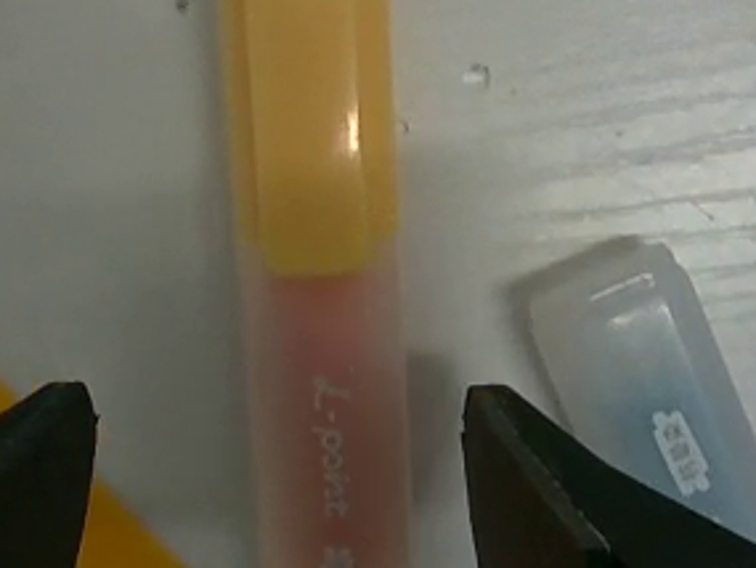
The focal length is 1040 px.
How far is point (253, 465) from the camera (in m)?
0.156
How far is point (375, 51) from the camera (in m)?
0.142
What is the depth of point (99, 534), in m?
0.164
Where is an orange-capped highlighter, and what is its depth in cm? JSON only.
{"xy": [314, 343], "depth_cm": 14.4}
